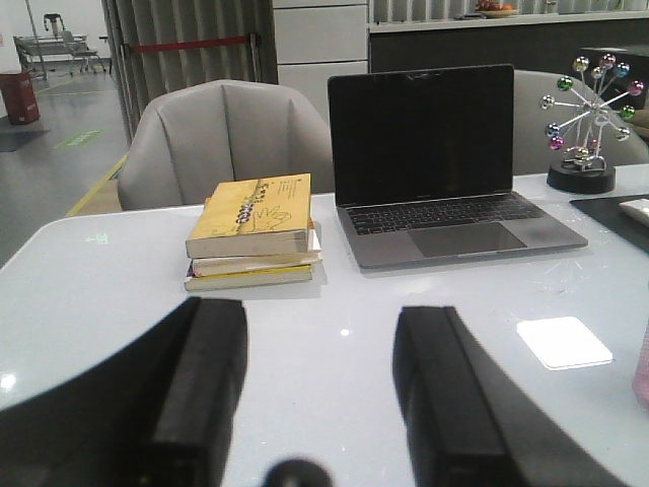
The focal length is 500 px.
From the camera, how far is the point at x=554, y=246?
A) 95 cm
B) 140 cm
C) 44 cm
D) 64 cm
D
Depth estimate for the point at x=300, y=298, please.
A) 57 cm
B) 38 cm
A
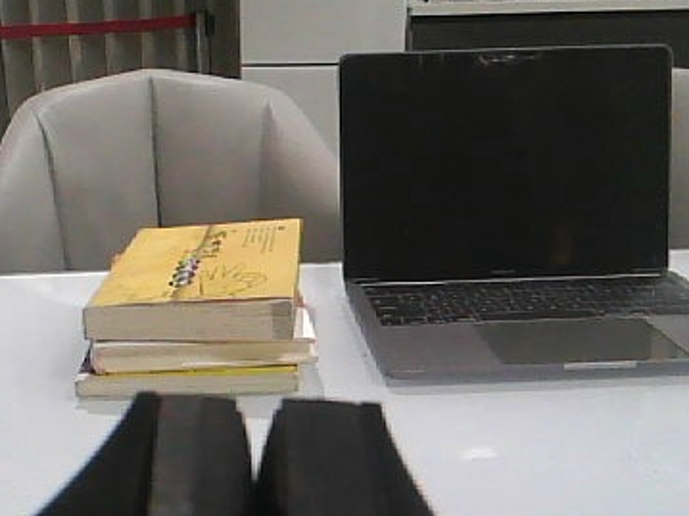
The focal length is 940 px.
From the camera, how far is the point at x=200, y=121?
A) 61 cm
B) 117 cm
B
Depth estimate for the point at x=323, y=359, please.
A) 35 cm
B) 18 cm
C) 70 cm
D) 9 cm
C
